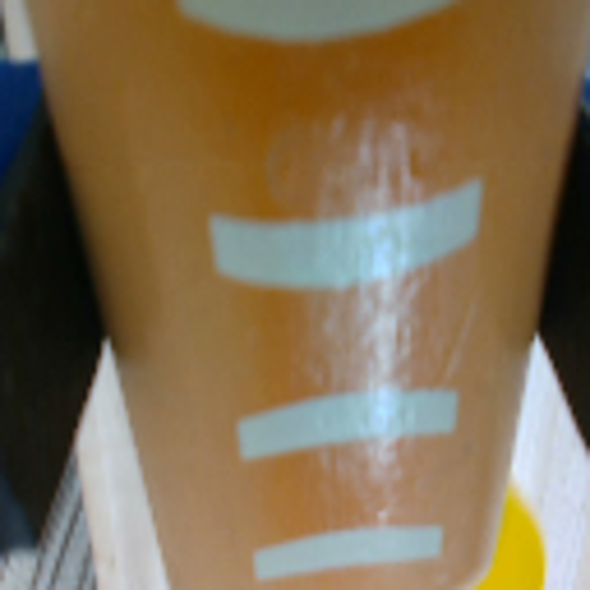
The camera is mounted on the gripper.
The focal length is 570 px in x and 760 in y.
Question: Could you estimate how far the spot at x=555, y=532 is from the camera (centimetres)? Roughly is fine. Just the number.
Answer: 39

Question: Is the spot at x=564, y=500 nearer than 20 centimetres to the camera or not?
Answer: Nope

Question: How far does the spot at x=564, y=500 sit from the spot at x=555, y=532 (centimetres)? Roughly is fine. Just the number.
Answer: 2

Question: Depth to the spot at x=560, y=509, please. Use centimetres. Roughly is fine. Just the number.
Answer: 39

